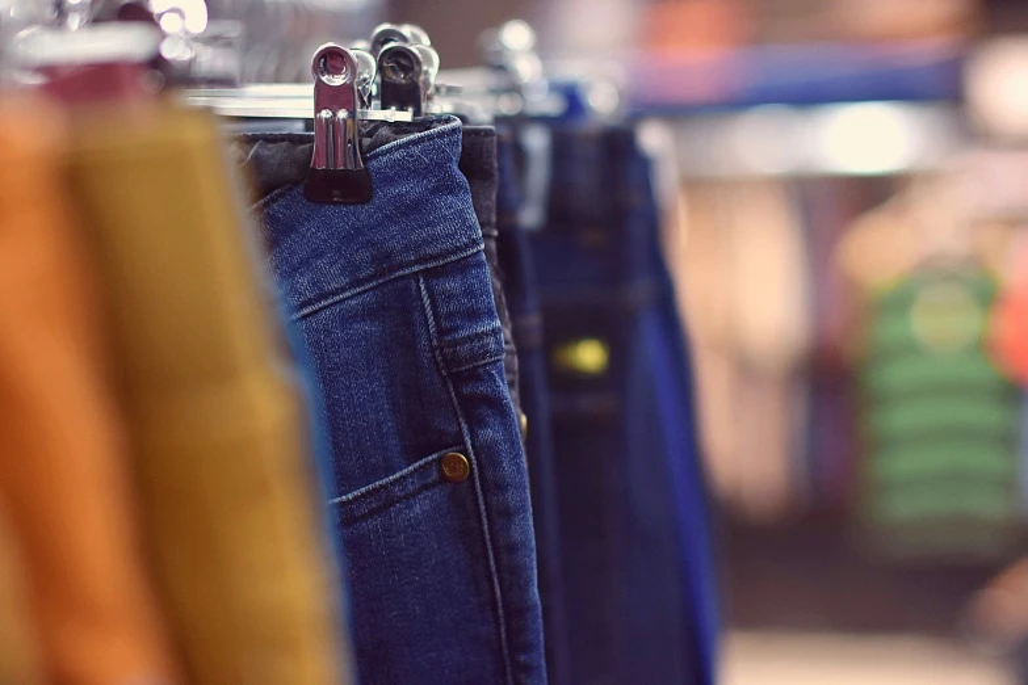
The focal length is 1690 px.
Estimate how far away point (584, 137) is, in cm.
73.8
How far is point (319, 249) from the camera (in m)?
0.550
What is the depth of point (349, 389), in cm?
55.0
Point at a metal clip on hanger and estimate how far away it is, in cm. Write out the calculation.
Location: (338, 129)
Edge pixels: (338, 45), (338, 204)
Size in the image = 204 − 45 = 159 px
Physical size ≈ 5.2 cm
Distance from the camera = focal length × physical size ÷ size in the image = 1690 × 5.2 ÷ 159 = 55.3 cm
